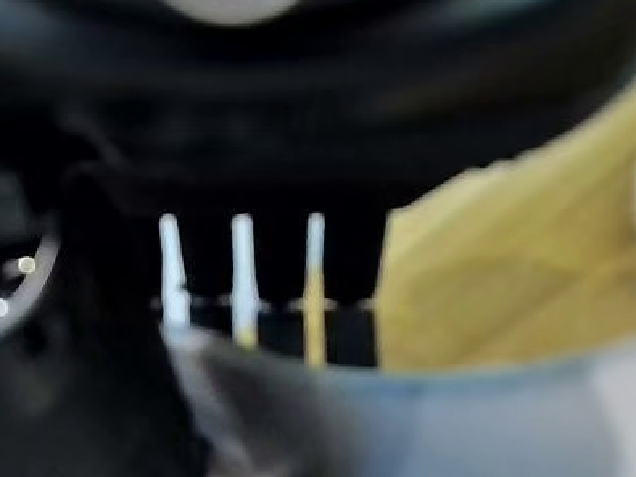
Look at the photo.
whether the surface at 256,302 is farther from the viewer than the surface at 194,373
yep

Which one is closer to the lens, the surface at 242,215 or the surface at 263,342, in this image?
surface at 242,215

Distance of the surface at 572,472 from the lens? (Unit: inches) Round it. Number only.
4

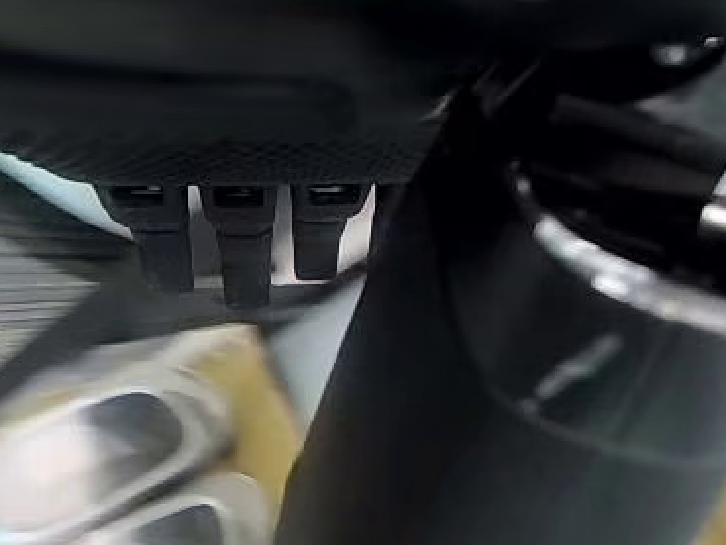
Distance of the surface at 373,134 from the lens? (Unit: inches) Round it. Number only.
3

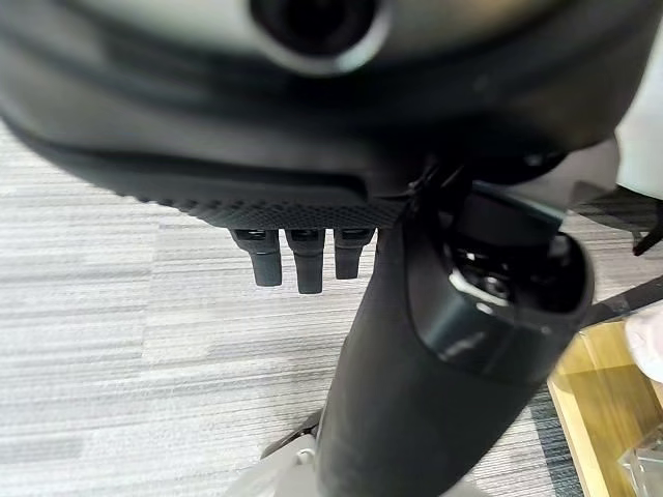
Distance of the surface at 538,402 from the lens? (Unit: inches) Round it. Number only.
25

